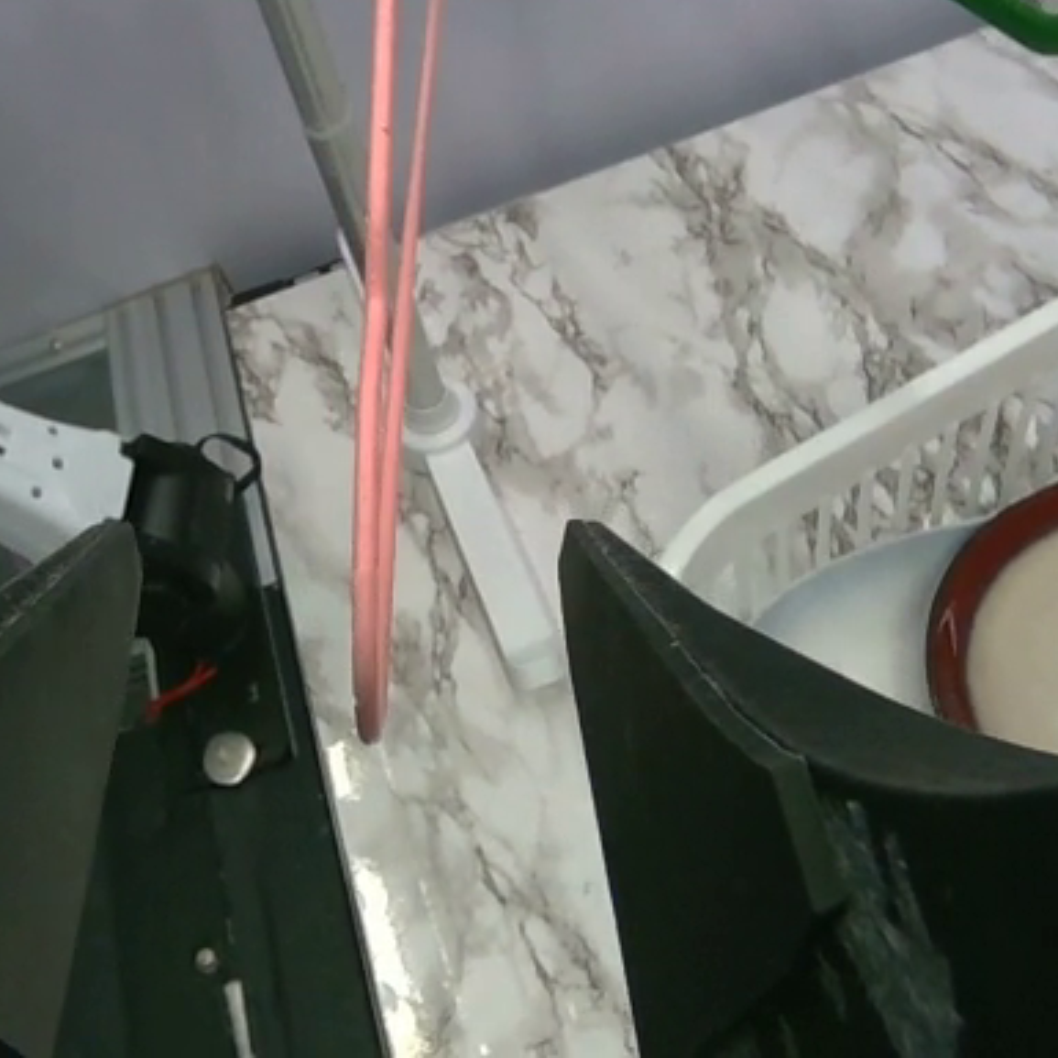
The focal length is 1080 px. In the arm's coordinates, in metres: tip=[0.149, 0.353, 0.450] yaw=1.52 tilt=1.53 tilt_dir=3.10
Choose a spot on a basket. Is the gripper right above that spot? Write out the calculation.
Basket: pixel (932, 485)
Spot straight below the gripper: (596, 1015)
Error right in the picture ≈ 0.184 m
Error up in the picture ≈ 0.192 m
Picture right, in the arm's axes = (cos(yaw), sin(yaw)) = (cos(1.52), sin(1.52)) = (0.051, 0.999)
Picture up, in the arm's axes = (-sin(yaw), cos(yaw)) = (-0.999, 0.051)
Move = error right × picture right + error up × picture up = 0.184 × (0.051, 0.999) + 0.192 × (-0.999, 0.051) = (-0.182, 0.194) m
Target = tip + move = (0.149, 0.353) + (-0.182, 0.194) = (-0.033, 0.547) m
Length of the move = √((-0.182)² + 0.194²) = 0.266 m
Lined up (within 0.02 m)? 0.266 ≥ 0.02, so no
